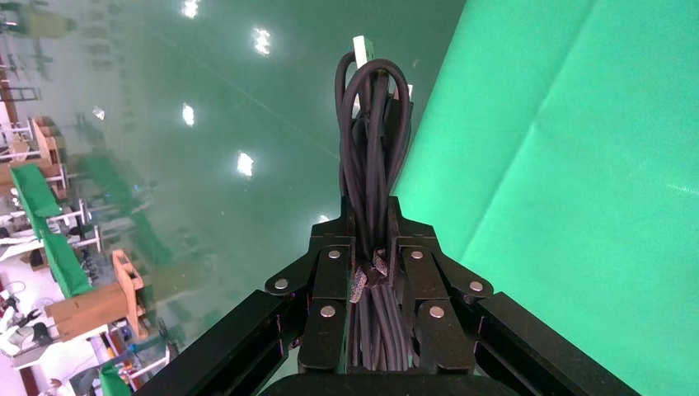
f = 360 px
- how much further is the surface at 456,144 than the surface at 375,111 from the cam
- 251 millimeters.
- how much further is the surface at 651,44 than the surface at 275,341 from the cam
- 173 millimeters.
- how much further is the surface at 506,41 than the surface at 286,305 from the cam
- 229 millimeters.
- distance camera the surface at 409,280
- 109 millimeters.
